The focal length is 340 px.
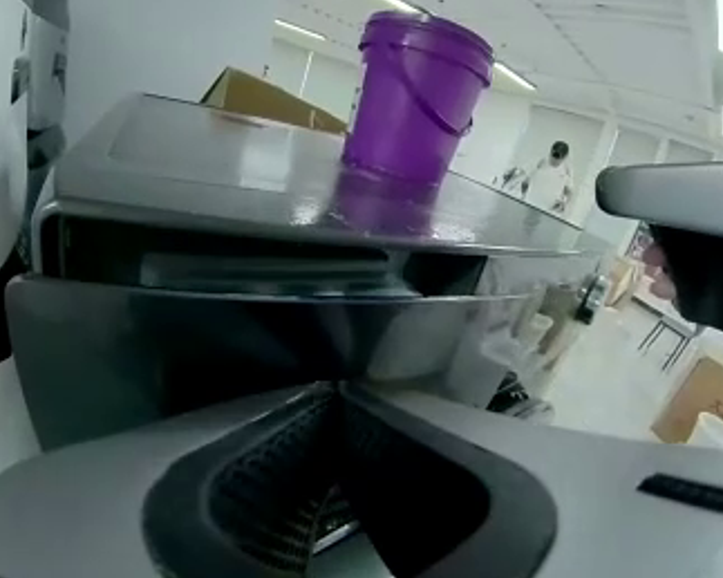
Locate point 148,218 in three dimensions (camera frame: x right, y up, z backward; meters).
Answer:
(-0.071, 0.021, -0.098)

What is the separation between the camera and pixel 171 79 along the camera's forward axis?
1.06 meters

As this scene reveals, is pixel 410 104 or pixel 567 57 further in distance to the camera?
pixel 567 57

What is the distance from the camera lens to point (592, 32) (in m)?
2.40

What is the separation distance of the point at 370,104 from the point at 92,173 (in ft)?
1.00

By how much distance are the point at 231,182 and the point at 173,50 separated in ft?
4.54

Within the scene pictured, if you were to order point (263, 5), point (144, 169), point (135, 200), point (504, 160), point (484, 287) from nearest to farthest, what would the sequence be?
point (135, 200)
point (144, 169)
point (484, 287)
point (263, 5)
point (504, 160)

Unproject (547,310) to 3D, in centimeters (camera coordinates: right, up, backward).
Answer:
(16.4, -2.3, -28.9)

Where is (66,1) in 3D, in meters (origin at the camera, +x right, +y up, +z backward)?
(-0.855, 0.787, -0.525)

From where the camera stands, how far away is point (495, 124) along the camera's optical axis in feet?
17.88

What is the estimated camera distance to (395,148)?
347 mm

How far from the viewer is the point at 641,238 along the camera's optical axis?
4208 millimetres

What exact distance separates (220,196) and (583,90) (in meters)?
5.59

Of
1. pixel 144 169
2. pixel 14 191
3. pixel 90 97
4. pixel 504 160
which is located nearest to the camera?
pixel 144 169

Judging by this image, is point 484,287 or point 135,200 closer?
point 135,200

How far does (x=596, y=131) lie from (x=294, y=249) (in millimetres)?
6309

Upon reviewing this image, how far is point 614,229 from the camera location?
14.591 ft

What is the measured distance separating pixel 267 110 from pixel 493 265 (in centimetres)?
100.7

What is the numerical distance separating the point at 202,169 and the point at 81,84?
1.36 meters

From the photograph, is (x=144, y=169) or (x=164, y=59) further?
(x=164, y=59)

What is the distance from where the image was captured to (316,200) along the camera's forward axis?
0.17 metres

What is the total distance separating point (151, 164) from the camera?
13.9cm

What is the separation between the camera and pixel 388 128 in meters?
0.34
